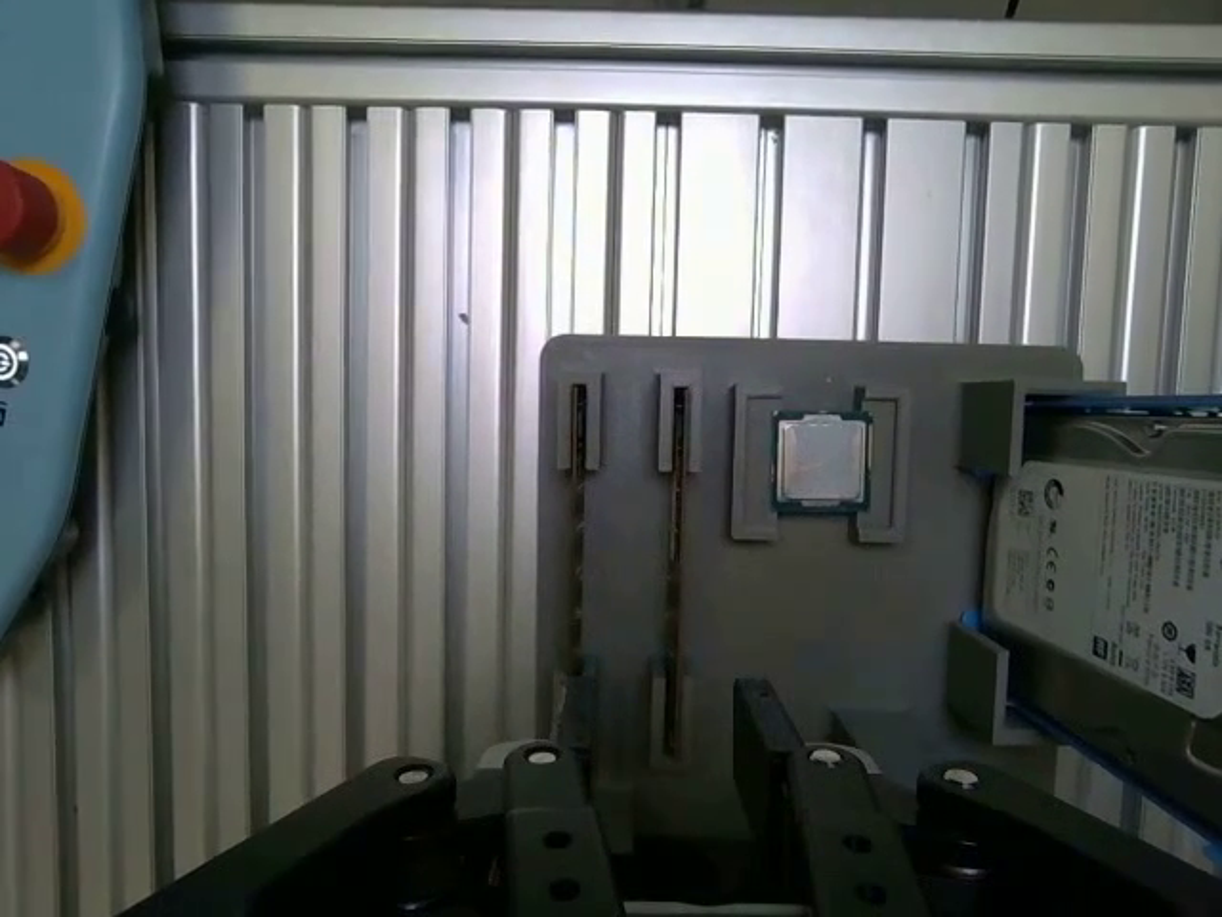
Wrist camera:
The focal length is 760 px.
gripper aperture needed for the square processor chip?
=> 0.034 m
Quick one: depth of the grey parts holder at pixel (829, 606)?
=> 0.289 m
